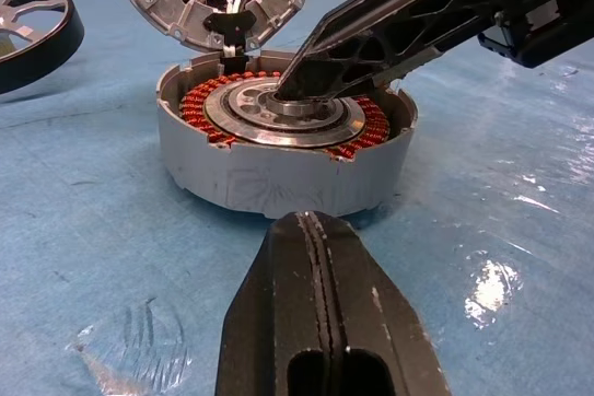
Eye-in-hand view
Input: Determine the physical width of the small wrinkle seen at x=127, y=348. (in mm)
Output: Approximately 23 mm.
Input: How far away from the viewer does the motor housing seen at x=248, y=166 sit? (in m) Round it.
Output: Looks like 0.13 m.
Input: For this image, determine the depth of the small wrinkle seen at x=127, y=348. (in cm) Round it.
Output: About 10 cm from the camera.
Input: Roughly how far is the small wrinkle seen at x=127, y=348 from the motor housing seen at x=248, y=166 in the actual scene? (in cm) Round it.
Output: Best guess: 6 cm.
